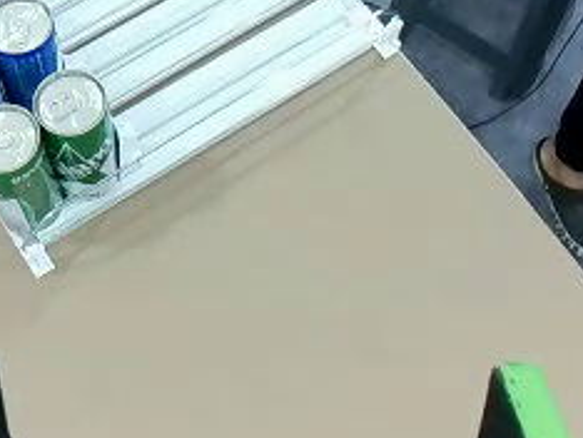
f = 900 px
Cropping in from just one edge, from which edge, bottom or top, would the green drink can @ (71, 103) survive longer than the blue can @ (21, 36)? Top.
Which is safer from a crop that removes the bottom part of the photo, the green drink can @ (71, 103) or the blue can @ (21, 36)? The blue can.
